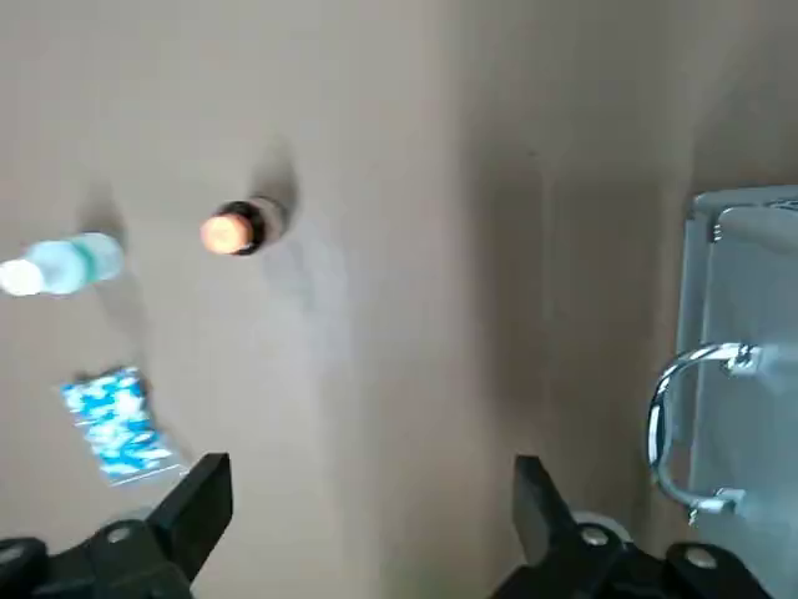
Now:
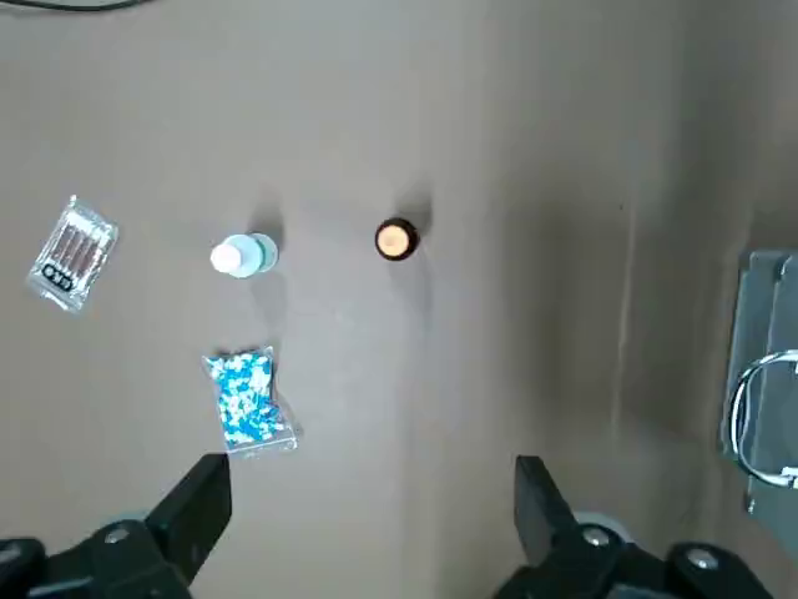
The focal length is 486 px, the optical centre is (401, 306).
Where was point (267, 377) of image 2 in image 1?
[138, 400]
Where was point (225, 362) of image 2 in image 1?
[82, 389]
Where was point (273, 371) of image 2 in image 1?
[146, 392]
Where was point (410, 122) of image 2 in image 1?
[252, 72]
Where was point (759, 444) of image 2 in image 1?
[699, 454]
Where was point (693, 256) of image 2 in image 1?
[626, 208]
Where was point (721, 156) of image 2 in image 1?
[652, 76]
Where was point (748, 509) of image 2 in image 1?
[694, 517]
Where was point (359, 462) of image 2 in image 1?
[261, 482]
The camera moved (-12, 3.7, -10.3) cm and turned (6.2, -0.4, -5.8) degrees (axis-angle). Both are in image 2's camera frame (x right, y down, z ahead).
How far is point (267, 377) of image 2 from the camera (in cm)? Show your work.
Match in image 1: (138, 400)
Lens distortion: small
With the camera's turn undone = (138, 400) rotated by (-6.2, 0.4, 5.8) degrees = (125, 428)
Disparity in x = 125 − 267 = -142 px
Pixels from centre = 125 − 401 = -276 px
Depth = (focal length × move right − pixels from centre × move ahead) ÷ disparity = (486 × (-12) − (-276) × (-10.3)) ÷ (-142) = (-5832 − 2842.8) ÷ (-142) = -8674.8 ÷ (-142) = 61.1 cm
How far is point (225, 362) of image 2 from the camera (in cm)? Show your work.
Match in image 1: (82, 389)
Lens distortion: small
With the camera's turn undone = (82, 389) rotated by (-6.2, 0.4, 5.8) degrees = (71, 410)
Disparity in x = 71 − 225 = -154 px
Pixels from centre = 71 − 401 = -330 px
Depth = (focal length × move right − pixels from centre × move ahead) ÷ disparity = (486 × (-12) − (-330) × (-10.3)) ÷ (-154) = (-5832 − 3399) ÷ (-154) = -9231 ÷ (-154) = 59.9 cm
